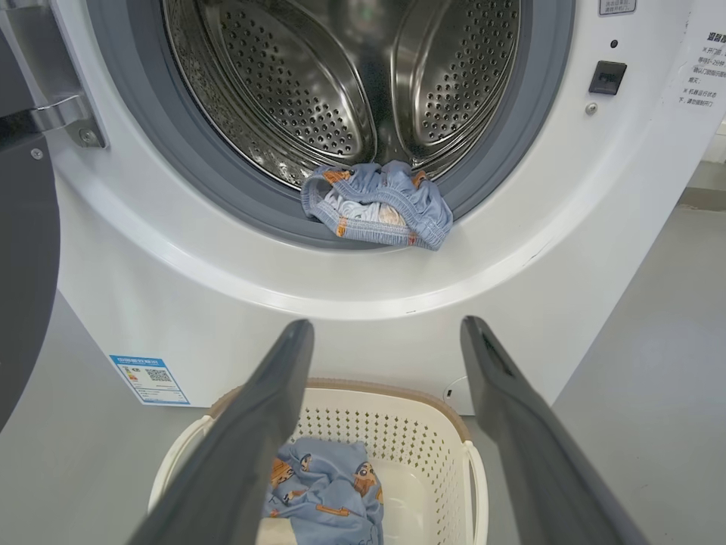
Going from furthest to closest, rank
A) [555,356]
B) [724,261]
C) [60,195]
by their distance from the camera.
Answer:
[724,261], [555,356], [60,195]

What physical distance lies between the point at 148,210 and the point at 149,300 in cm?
9.6

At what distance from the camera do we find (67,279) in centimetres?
36.4

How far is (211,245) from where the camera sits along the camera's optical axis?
0.353 meters

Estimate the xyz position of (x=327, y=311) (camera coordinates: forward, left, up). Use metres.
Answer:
(0.384, 0.034, -0.040)

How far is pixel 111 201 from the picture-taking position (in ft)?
1.047

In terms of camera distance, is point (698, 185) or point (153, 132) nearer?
point (153, 132)

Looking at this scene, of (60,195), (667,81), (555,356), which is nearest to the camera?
(667,81)

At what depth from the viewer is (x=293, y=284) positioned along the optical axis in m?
0.379

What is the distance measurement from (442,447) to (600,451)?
0.241 metres

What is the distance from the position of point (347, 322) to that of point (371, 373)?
0.309 feet

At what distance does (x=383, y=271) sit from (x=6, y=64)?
0.297 metres

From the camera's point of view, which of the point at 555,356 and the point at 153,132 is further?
the point at 555,356

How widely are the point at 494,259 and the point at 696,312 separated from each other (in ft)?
2.071

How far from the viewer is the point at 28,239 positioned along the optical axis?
25.3 cm

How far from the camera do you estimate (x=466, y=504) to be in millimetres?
337

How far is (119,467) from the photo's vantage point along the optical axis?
487 mm

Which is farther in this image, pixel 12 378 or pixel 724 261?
pixel 724 261

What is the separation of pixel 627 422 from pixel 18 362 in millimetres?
674

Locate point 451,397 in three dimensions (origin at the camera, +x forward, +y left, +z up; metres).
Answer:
(0.476, -0.116, -0.162)

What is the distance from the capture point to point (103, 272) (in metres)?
0.356

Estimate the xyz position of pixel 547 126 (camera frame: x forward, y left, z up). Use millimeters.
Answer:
(264, -139, 110)

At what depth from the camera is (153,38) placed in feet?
0.907
